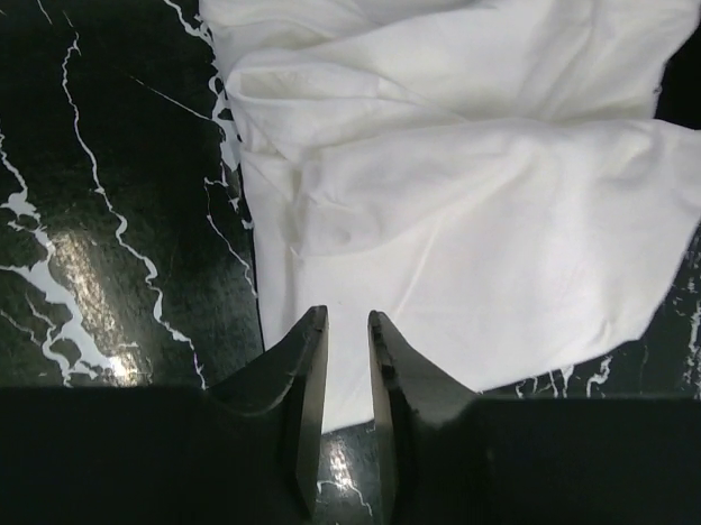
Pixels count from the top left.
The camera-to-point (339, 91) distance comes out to 17.3 centimetres.
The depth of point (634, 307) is 24.8 centimetres.
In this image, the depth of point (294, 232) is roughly 19.2 centimetres.
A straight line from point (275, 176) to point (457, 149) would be 7.8 centimetres long.
